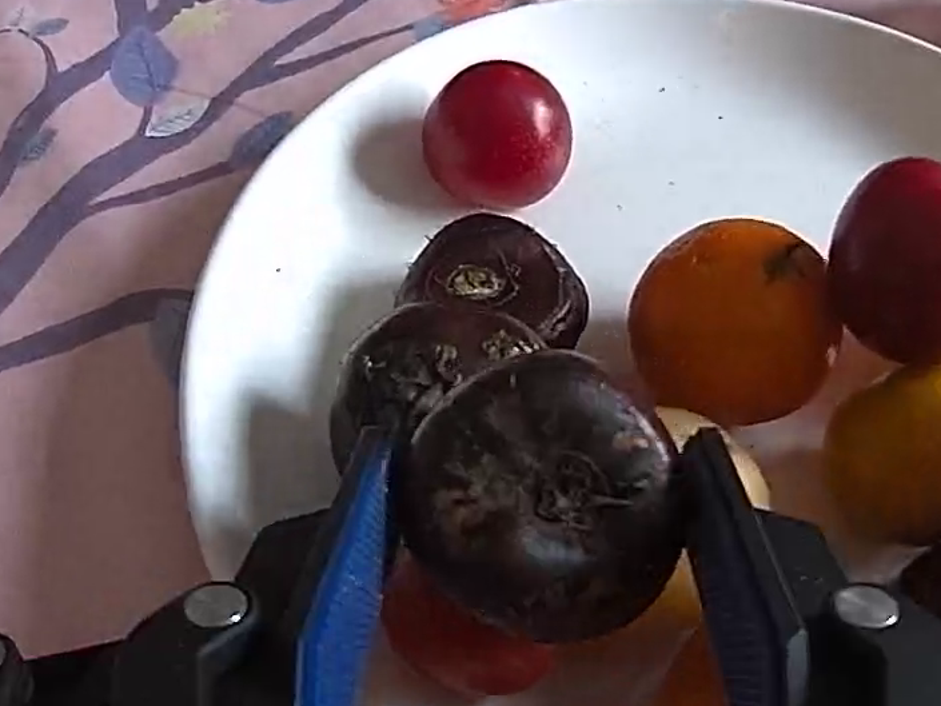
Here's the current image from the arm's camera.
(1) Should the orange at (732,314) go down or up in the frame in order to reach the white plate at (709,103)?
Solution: up
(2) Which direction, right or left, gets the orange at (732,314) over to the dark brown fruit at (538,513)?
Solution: left
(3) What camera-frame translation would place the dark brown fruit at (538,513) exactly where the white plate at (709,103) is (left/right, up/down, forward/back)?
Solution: right by 53 mm, up by 80 mm and forward by 147 mm
